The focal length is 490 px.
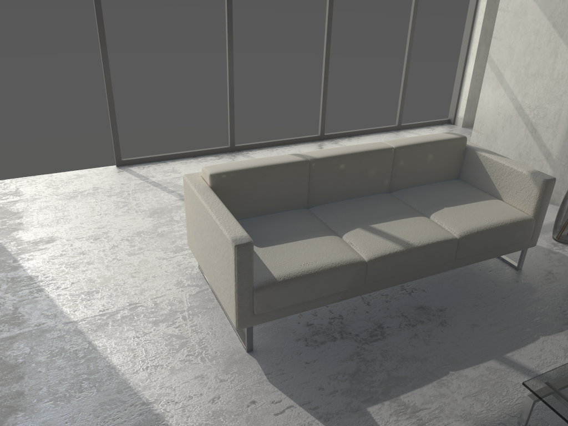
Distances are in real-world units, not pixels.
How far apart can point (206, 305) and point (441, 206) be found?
1.44 meters

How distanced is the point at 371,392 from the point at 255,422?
51 centimetres

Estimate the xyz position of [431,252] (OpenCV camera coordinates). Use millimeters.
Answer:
(743, 200, 2481)

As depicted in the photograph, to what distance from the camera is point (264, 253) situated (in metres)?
2.31

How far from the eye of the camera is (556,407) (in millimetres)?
1792

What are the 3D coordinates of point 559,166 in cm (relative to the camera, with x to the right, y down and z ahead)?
(208, -35, 370)

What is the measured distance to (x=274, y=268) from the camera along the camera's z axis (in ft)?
7.25

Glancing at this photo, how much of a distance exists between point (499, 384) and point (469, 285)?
0.75m

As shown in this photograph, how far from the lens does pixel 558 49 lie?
3553 mm

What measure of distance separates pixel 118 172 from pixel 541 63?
11.2ft

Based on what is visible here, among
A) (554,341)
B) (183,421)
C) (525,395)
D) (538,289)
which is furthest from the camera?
(538,289)

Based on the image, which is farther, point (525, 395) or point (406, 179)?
point (406, 179)

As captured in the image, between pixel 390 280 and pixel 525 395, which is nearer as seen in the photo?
pixel 525 395

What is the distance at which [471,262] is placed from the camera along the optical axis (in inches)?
106

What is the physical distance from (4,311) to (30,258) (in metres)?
0.50

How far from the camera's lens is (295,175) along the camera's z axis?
266cm

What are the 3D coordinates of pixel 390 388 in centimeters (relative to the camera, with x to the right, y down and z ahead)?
(46, 75, 210)

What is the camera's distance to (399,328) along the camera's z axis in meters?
2.45

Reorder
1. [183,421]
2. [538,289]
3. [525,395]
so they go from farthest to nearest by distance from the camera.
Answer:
[538,289]
[525,395]
[183,421]

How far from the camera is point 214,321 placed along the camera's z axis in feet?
8.05

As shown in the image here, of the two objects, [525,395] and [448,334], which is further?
[448,334]

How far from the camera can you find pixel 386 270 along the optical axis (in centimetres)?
239

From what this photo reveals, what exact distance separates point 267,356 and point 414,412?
67 centimetres
